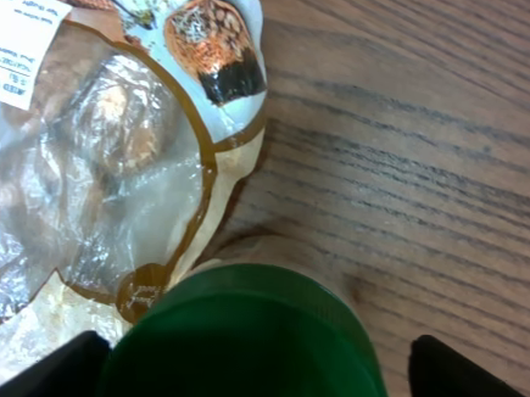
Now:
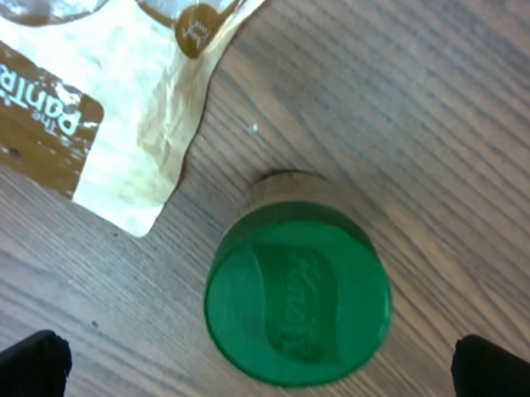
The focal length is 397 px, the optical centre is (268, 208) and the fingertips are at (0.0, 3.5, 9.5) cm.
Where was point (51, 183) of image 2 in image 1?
out of view
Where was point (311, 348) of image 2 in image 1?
out of view
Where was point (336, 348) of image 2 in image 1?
out of view
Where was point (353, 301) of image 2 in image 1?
out of view
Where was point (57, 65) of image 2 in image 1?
out of view
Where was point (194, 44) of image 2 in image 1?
[144, 307]
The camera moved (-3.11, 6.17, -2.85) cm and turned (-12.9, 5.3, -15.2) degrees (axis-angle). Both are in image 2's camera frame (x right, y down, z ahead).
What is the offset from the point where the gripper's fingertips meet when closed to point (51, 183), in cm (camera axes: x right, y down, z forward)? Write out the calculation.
Same point in image 1: out of view, so can't triangulate
Depth by eye ≈ 20.7 cm
Right of the camera = (x - centre x) × depth / focal length = (51 - 268) × 20.7 / 397 = -11.3 cm
Down from the camera = (y - centre y) × depth / focal length = (183 - 208) × 20.7 / 397 = -1.3 cm
From the fingertips = (right, down, depth) - fingertips = (-11.3, -1.3, 20.7) - (0.0, 3.5, 9.5) = (-11.3, -4.8, 11.2) cm
Is that point where the fingertips would close? no
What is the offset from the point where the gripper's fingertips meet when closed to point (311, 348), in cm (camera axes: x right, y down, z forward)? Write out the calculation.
Same point in image 1: out of view, so can't triangulate
Depth by eye ≈ 13.9 cm
Right of the camera = (x - centre x) × depth / focal length = (311 - 268) × 13.9 / 397 = 1.5 cm
Down from the camera = (y - centre y) × depth / focal length = (348 - 208) × 13.9 / 397 = 4.9 cm
From the fingertips = (right, down, depth) - fingertips = (1.5, 4.9, 13.9) - (0.0, 3.5, 9.5) = (1.5, 1.4, 4.4) cm
Is that point where the fingertips would close? no
